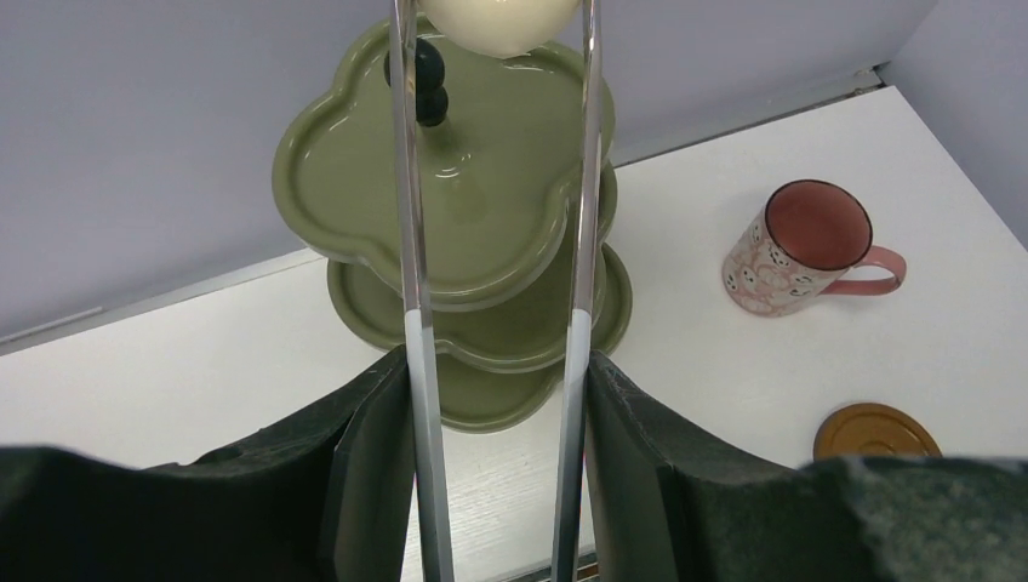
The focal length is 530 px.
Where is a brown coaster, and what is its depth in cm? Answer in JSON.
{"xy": [868, 429], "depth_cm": 47.3}
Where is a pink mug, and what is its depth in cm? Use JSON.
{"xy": [804, 241], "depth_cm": 47.5}
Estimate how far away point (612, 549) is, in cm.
9.4
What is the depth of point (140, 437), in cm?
50.2
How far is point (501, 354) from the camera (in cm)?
37.6
